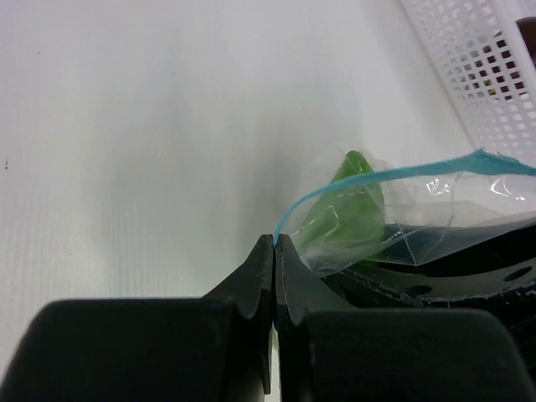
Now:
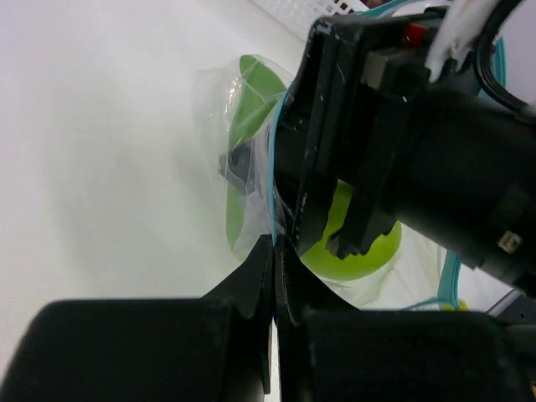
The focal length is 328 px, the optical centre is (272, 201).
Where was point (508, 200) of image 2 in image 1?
out of view
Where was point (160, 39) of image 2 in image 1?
[299, 21]
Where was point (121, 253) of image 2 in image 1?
[187, 240]
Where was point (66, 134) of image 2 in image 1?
[175, 96]
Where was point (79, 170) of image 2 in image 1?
[176, 140]
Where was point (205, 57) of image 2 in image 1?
[336, 57]
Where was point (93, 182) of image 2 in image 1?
[184, 157]
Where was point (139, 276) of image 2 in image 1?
[195, 269]
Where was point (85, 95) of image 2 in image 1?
[207, 60]
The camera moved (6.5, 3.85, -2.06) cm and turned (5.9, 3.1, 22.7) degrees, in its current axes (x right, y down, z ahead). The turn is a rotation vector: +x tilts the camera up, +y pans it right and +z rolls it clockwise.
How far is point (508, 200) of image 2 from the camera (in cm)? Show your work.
Match in image 1: out of view, so can't triangulate
Depth ≈ 9.8 cm
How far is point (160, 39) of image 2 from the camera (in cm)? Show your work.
Match in image 1: (299, 21)
Lens distortion: small
With the camera's turn undone = (299, 21) rotated by (-5.9, -3.1, -22.7) degrees = (219, 68)
Shift in x = 219 − 160 = 59 px
Pixels from centre = 219 − 272 = -53 px
Depth = (focal length × move right − pixels from centre × move ahead) ÷ shift = (328 × 6.5 − (-53) × (-2.06)) ÷ 59 = (2132 − 109.18) ÷ 59 = 2022.82 ÷ 59 = 34.3 cm
